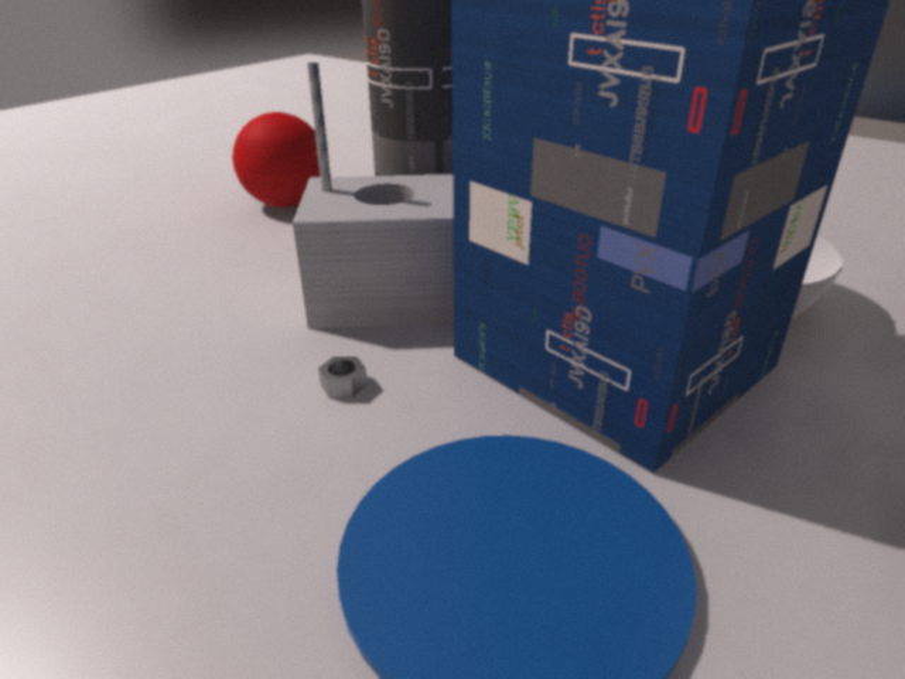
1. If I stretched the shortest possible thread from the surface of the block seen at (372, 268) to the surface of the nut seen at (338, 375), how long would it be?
Roughly 3.6 centimeters.
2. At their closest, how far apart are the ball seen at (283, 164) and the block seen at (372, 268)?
Roughly 7.7 centimeters.
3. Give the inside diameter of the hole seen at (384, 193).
Roughly 2.8 centimeters.
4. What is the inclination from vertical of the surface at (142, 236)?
Roughly 90 degrees.
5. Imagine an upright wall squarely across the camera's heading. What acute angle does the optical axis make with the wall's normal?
Roughly 32 degrees.
